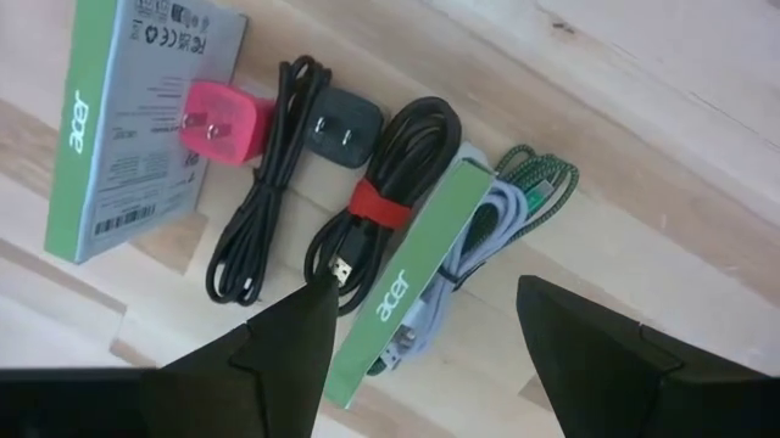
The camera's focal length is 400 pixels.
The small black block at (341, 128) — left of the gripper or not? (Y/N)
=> Y
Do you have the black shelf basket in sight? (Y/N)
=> N
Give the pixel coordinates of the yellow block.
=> Yellow block not visible
